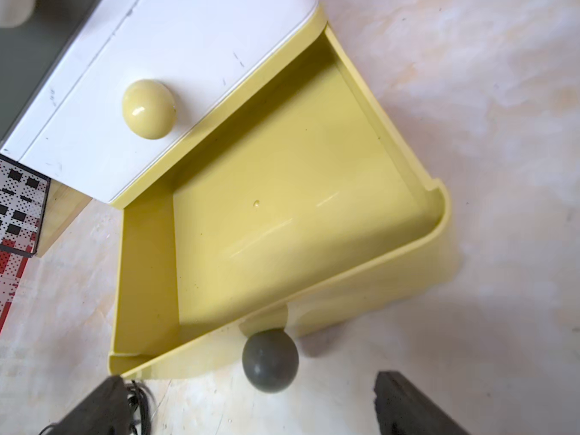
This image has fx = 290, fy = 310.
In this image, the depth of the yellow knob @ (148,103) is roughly 14.9 centimeters.
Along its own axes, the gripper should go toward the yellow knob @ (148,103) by 5.4 centimeters left and 7.7 centimeters up.
